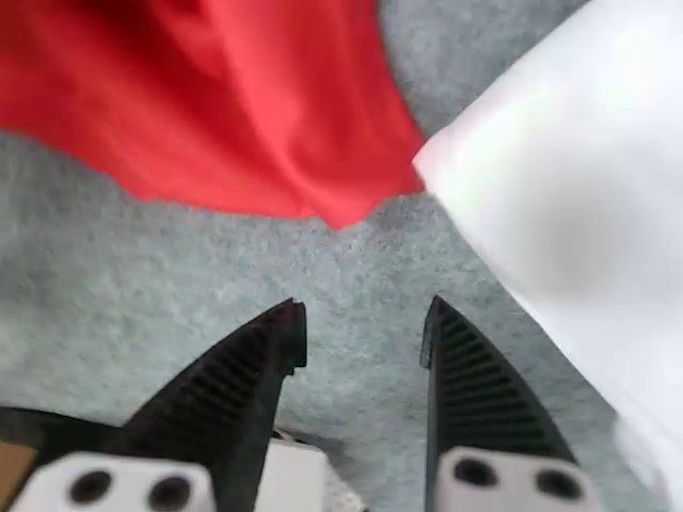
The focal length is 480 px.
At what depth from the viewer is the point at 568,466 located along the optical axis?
7.6 centimetres

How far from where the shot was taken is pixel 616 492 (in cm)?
27.4

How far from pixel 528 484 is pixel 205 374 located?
2.51 inches

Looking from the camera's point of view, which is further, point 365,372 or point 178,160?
point 365,372

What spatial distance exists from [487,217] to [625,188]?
0.03 metres

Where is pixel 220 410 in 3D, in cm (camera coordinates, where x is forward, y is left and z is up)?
(9.2, 2.2, -3.1)

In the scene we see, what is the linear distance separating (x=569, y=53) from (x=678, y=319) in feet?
0.23

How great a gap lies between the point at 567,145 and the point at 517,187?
0.048 feet

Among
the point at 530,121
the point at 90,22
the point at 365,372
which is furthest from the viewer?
the point at 365,372

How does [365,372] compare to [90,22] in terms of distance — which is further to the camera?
[365,372]

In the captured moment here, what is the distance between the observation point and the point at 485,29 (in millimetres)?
149

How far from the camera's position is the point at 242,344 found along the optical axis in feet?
0.37

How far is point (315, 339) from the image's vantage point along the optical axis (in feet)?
0.72

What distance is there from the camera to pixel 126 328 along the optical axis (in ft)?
0.76

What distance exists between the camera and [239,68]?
6.07 inches

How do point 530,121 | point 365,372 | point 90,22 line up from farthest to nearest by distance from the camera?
point 365,372
point 90,22
point 530,121

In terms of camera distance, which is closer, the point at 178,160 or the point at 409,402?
the point at 178,160

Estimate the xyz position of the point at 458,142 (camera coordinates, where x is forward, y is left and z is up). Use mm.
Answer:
(127, -32, 28)

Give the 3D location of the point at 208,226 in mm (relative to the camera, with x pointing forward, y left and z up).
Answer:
(196, 51, 9)

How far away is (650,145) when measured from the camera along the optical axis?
4.34 inches

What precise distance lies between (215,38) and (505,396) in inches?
5.22

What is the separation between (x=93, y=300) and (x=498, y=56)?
19.5 centimetres

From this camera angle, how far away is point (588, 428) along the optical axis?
0.25m
